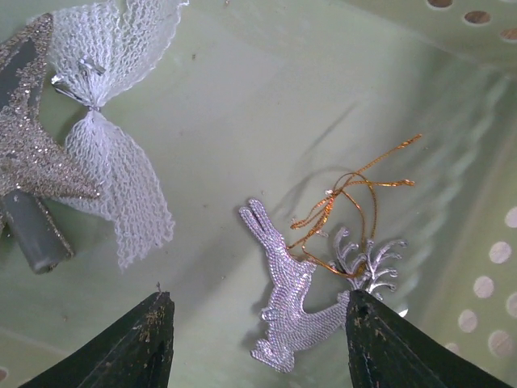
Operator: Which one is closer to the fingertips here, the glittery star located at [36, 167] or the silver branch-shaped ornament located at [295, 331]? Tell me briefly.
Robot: The silver branch-shaped ornament sits closer.
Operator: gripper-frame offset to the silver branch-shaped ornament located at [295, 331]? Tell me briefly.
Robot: You'd move 1.6 cm right, 4.4 cm down and 3.2 cm forward.
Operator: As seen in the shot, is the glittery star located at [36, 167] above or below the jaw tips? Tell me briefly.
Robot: The glittery star located at [36, 167] appears above the jaw tips in the shot.
